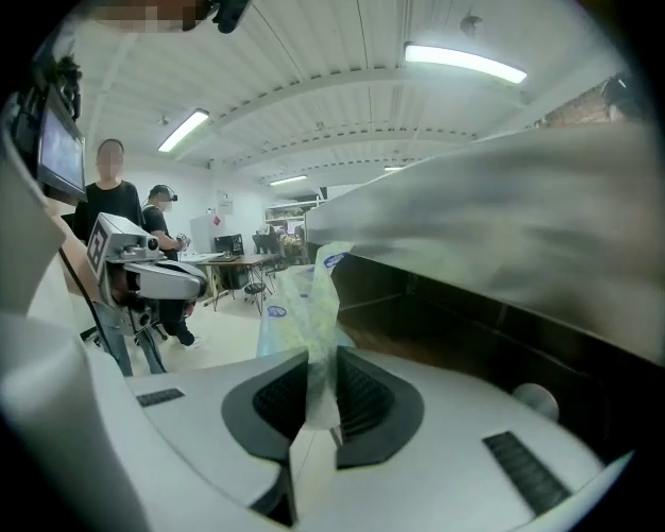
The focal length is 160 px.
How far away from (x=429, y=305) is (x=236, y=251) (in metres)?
2.36

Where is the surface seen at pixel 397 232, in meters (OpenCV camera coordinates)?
(0.055, -0.028, 0.128)

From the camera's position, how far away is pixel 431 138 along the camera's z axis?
1898mm

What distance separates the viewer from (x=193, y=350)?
3.833ft

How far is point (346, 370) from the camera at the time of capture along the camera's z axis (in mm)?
90

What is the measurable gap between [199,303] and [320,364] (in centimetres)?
311.2

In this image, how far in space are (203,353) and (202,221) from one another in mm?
2812

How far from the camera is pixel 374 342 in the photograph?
347 mm

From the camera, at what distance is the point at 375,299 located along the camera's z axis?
0.54 m

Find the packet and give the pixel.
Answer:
(305, 302)

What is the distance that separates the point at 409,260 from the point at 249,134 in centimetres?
346.4

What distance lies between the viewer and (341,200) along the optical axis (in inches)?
7.99

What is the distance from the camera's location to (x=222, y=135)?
78.24 inches

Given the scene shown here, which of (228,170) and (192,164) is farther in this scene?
(228,170)

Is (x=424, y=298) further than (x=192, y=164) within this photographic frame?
No

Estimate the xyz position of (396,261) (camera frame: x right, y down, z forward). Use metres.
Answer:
(0.056, -0.004, 0.134)

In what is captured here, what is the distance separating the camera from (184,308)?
17.5 centimetres

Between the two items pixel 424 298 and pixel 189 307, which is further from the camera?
pixel 424 298
